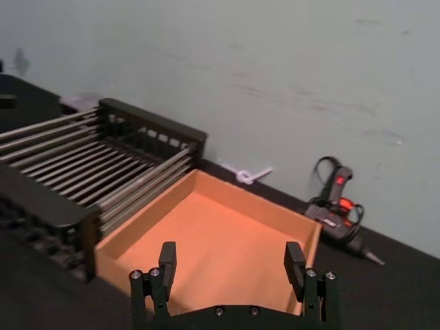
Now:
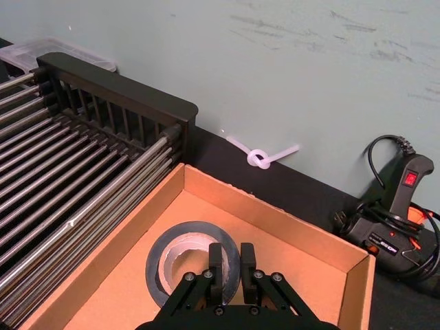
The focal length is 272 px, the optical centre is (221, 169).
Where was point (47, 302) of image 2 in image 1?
[118, 227]
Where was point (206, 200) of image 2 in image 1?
[209, 197]
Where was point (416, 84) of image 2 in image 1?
[336, 124]
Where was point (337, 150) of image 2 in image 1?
[297, 168]
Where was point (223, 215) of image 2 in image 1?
[221, 207]
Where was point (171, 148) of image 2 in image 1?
[190, 157]
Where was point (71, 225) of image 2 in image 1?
[138, 182]
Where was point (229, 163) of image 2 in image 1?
[224, 179]
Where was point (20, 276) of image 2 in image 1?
[114, 200]
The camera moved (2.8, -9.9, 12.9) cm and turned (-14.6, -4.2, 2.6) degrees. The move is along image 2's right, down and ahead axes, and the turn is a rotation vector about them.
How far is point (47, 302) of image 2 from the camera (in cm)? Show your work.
Match in image 1: (118, 227)
Lens distortion: small
Corrected for the turn = (118, 227) rotated by (14.6, 4.2, -2.6) degrees = (143, 160)
Disparity in y = 160 - 302 = -142 px
Pixels from centre = 160 - 169 = -9 px
Depth = (focal length * move down - pixels from centre * move ahead) / disparity = (272 * (-9.9) - (-9) * 12.9) / (-142) = (-2692.8 - (-116.1)) / (-142) = -2576.7 / (-142) = 18.1 cm
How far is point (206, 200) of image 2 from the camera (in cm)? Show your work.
Match in image 1: (209, 197)
Lens distortion: small
Corrected for the turn = (209, 197) rotated by (14.6, 4.2, -2.6) degrees = (229, 127)
Disparity in y = 127 - 200 = -73 px
Pixels from centre = 127 - 169 = -42 px
Depth = (focal length * move down - pixels from centre * move ahead) / disparity = (272 * (-9.9) - (-42) * 12.9) / (-73) = (-2692.8 - (-541.8)) / (-73) = -2151 / (-73) = 29.5 cm
